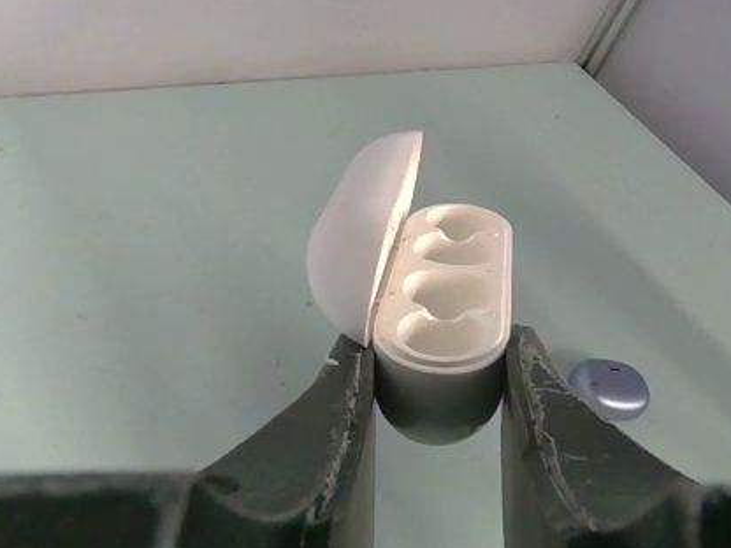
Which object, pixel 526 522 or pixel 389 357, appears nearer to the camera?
pixel 526 522

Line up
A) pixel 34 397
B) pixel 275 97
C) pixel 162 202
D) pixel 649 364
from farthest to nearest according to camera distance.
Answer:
pixel 275 97, pixel 649 364, pixel 162 202, pixel 34 397

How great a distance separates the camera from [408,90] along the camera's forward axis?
789 mm

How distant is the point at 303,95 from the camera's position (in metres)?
0.72

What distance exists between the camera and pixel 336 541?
76mm

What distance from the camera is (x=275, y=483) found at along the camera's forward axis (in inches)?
3.06

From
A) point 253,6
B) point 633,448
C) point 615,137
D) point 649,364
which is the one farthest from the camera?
point 615,137

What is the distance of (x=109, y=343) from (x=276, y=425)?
1.304 feet

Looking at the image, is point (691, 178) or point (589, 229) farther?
point (691, 178)

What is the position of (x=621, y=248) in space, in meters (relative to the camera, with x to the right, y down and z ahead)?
(0.251, -0.025, 0.715)

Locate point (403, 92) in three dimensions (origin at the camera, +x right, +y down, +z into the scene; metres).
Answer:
(0.041, -0.189, 0.781)

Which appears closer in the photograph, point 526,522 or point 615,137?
point 526,522

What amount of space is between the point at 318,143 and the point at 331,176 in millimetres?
44

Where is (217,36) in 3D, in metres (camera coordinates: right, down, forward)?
(-0.124, -0.204, 0.658)

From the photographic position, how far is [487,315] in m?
0.13

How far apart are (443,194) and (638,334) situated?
0.21 metres

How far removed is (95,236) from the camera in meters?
0.52

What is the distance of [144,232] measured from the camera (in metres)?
0.54

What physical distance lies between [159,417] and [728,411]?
1.469ft

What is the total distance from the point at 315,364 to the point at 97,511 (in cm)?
47.4

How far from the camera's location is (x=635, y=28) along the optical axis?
96.5 cm

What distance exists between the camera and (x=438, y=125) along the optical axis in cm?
76.0

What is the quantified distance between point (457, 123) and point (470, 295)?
0.67 metres
